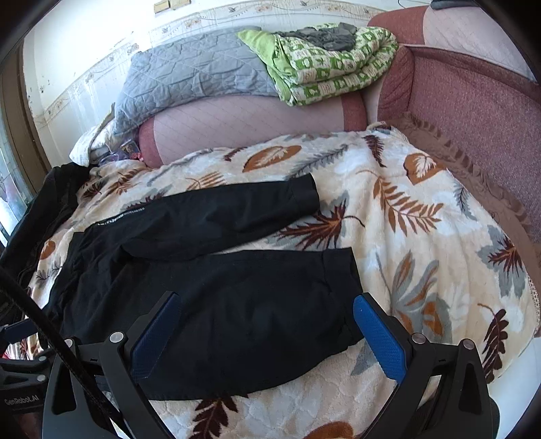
In camera coordinates, the spot at pixel (278, 65) has a depth of 41 cm.
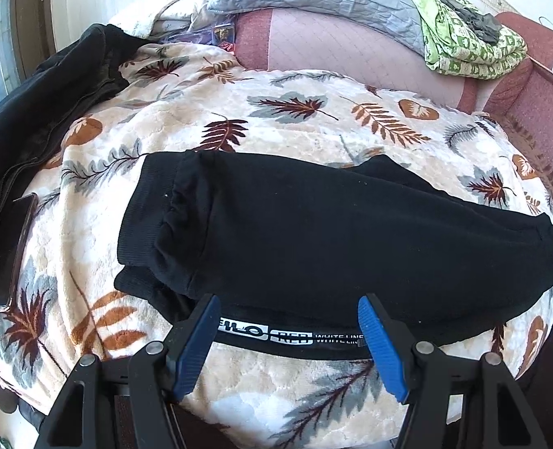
In camera coordinates, the spot at pixel (293, 247) has a depth of 20 cm.
